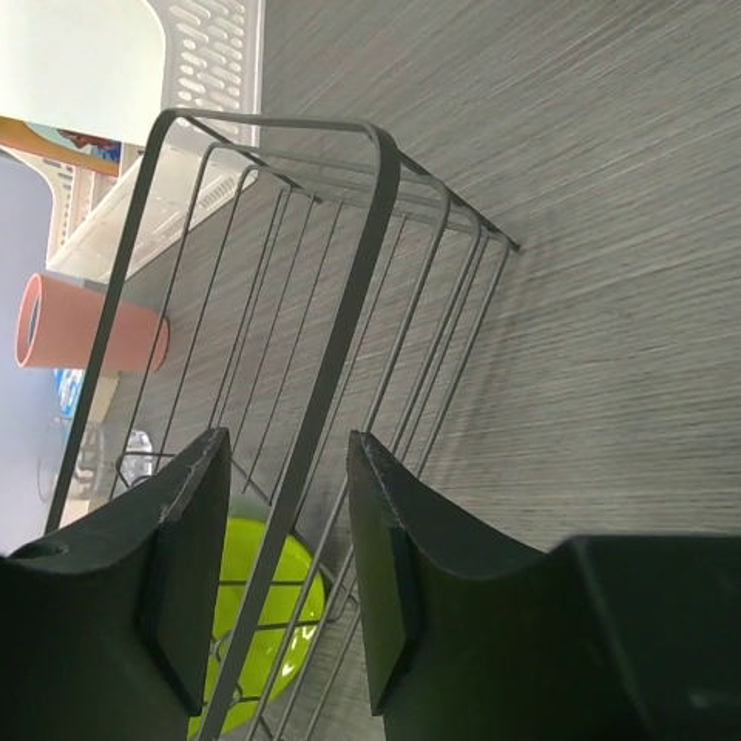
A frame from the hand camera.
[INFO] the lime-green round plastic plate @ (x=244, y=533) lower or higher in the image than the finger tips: Lower
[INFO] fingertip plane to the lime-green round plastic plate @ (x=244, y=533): 51 mm
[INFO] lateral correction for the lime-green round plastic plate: Left
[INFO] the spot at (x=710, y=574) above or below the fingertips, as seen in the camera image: Below
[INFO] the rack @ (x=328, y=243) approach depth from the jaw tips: 241 mm
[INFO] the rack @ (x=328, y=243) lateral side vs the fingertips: Right
